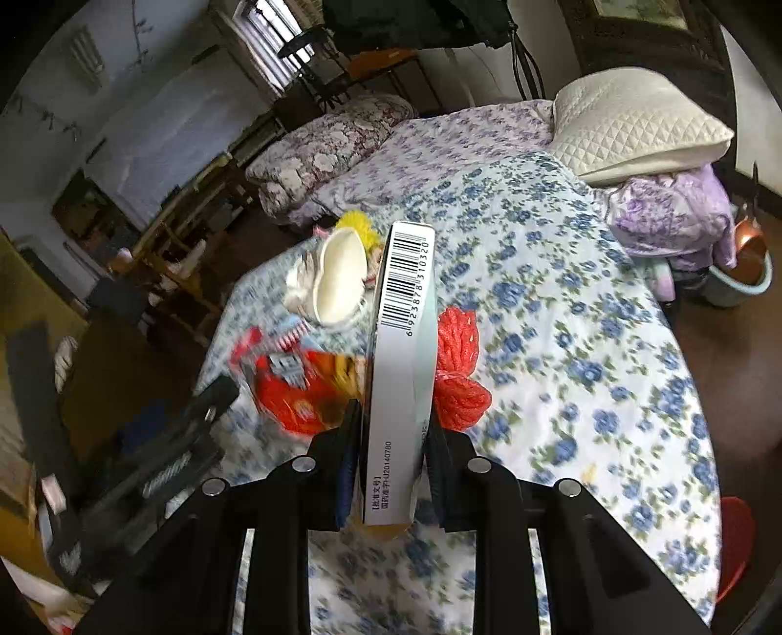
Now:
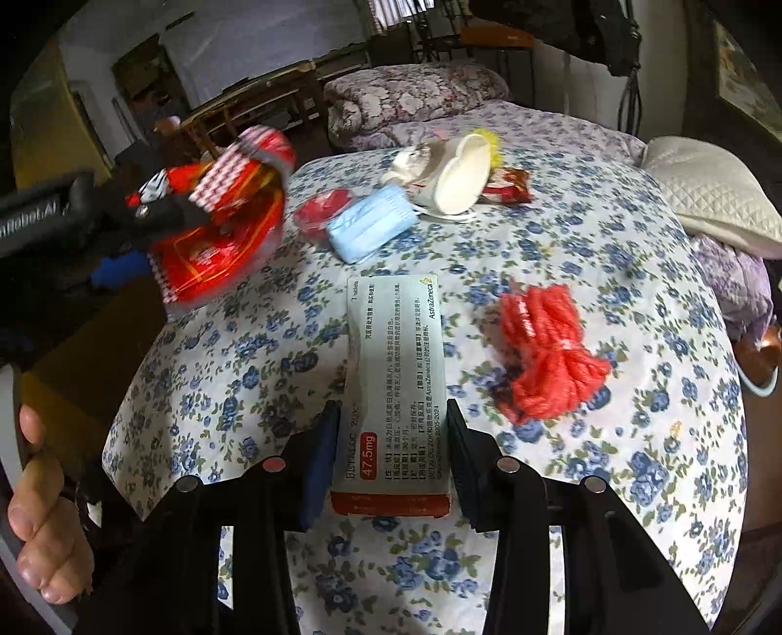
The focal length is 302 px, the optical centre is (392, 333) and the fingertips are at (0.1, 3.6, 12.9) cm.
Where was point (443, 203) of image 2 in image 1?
[328, 319]
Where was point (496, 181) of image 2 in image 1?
[372, 267]
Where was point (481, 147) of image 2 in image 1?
[349, 239]
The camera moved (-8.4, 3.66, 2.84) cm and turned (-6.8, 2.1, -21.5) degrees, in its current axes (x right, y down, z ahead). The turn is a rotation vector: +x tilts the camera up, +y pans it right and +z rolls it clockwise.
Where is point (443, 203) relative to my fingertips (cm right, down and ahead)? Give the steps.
Match in image 1: (328, 319)
Lens distortion: small
Without the rotation = (328, 319) rotated by (6.8, -2.1, 21.5) degrees = (332, 258)
Parallax in x = 332 − 443 = -111 px
Pixels from centre = 332 − 392 = -60 px
Depth = (focal length × move right − pixels from centre × move ahead) ÷ parallax = (302 × (-8.4) − (-60) × 2.84) ÷ (-111) = (-2536.8 − (-170.4)) ÷ (-111) = -2366.4 ÷ (-111) = 21.3 cm
Right of the camera ≈ 3.8 cm
Down from the camera ≈ -9.9 cm
From the fingertips = (right, down, depth) − fingertips = (3.8, -9.9, 21.3) − (0.1, 3.6, 12.9) = (3.7, -13.5, 8.4) cm
Would closing now pinch that exact spot? no
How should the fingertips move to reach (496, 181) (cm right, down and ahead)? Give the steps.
Match in image 1: (372, 267)
Lens distortion: too large to triangulate
Depth ≈ 21.4 cm
Right of the camera ≈ 8.5 cm
Down from the camera ≈ -12.4 cm
From the fingertips = (right, down, depth) − fingertips = (8.5, -12.4, 21.4) − (0.1, 3.6, 12.9) = (8.4, -16.0, 8.5) cm
Would closing now pinch that exact spot? no
